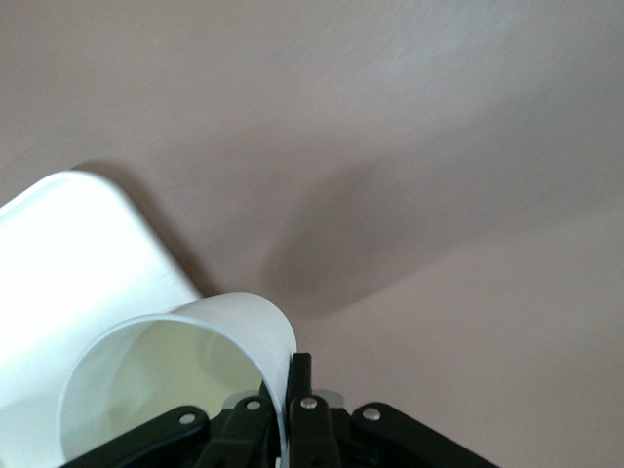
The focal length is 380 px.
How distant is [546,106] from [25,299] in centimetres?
34.0

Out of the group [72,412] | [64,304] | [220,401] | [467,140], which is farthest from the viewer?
[64,304]

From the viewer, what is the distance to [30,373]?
0.865 feet

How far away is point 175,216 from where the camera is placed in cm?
23.0

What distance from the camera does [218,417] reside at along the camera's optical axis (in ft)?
0.39

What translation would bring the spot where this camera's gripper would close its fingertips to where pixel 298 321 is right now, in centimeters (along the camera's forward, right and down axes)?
(8.3, 0.1, -0.4)

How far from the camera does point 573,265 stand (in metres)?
0.23

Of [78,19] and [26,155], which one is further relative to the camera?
[26,155]

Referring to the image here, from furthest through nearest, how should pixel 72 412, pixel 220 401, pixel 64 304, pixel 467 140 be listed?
pixel 64 304 > pixel 467 140 > pixel 220 401 > pixel 72 412

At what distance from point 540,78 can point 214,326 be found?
20.7 cm

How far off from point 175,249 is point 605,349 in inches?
11.19

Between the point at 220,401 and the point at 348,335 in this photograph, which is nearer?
the point at 220,401

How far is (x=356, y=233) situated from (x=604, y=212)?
14.5 centimetres

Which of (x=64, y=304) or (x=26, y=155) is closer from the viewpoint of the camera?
(x=26, y=155)

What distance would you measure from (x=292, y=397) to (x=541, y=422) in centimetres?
22.8

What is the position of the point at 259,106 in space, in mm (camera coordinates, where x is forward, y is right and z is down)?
(210, -30, -72)

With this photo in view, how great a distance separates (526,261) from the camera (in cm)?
22.9

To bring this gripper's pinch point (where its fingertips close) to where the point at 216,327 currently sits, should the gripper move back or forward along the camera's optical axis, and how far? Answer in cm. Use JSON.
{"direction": "back", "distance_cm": 4.9}

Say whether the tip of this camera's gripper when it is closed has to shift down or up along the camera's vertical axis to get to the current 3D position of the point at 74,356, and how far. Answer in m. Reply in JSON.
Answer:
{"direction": "down", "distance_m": 0.024}

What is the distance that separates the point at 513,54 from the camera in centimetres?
19.8

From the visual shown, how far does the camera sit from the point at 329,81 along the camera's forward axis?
20.5 cm

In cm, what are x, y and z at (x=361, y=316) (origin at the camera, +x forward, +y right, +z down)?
(24.4, 3.0, 5.2)

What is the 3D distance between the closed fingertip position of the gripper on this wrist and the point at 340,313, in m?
0.09

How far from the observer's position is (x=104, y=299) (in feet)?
0.81

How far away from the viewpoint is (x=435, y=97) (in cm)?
20.5

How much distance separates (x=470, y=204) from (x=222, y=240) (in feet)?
0.49

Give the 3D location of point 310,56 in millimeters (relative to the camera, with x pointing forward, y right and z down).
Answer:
(202, -2, -96)
